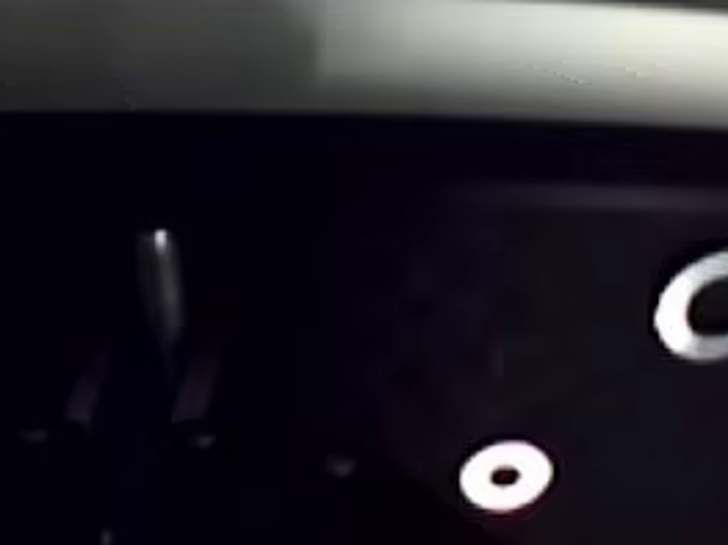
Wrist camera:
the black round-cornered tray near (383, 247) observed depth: 17.4 centimetres.
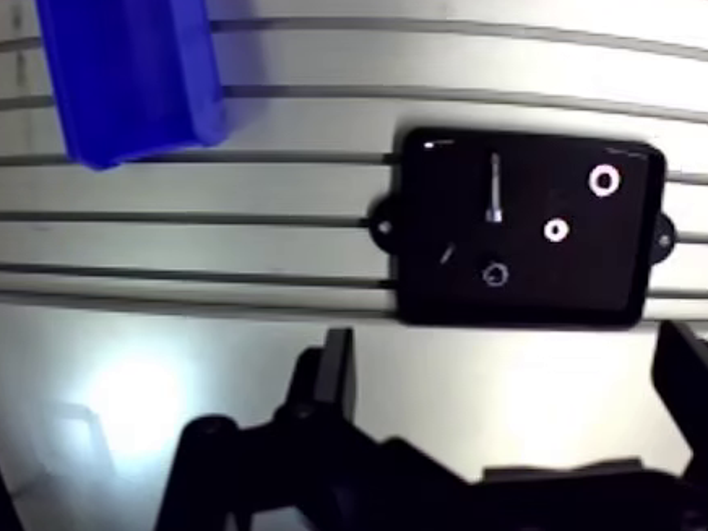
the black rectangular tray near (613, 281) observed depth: 47.0 centimetres.
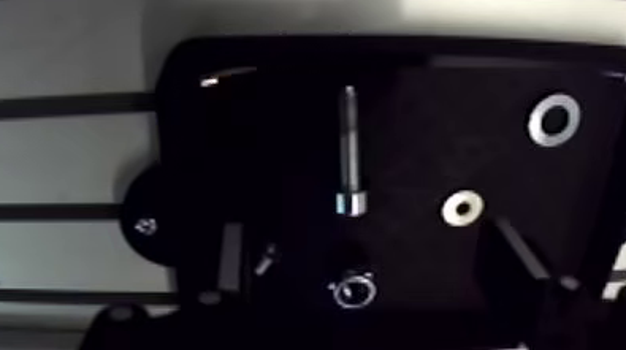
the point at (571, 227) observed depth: 26.5 centimetres.
